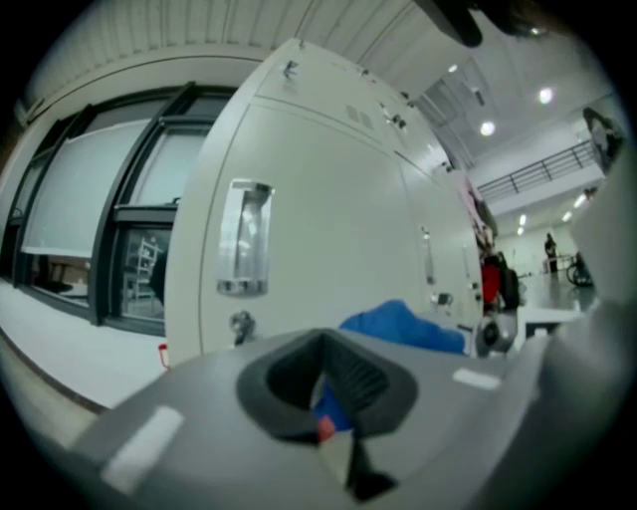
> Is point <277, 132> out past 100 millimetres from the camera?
Yes.
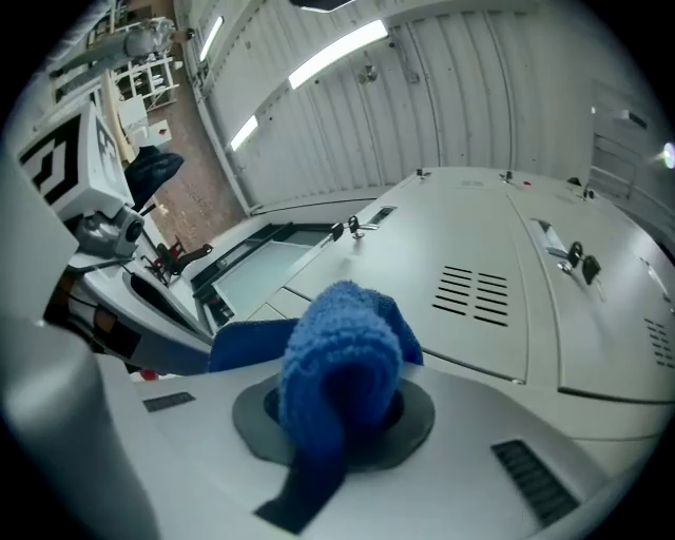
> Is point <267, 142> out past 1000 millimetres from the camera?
Yes.
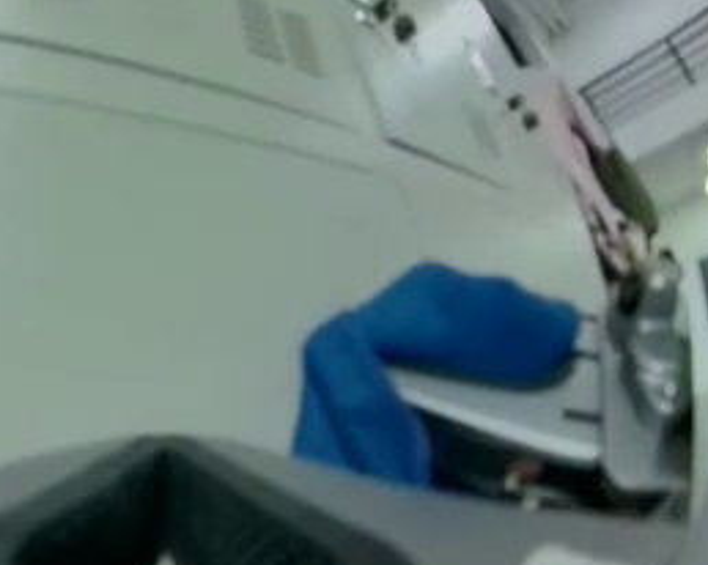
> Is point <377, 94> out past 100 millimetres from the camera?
Yes.
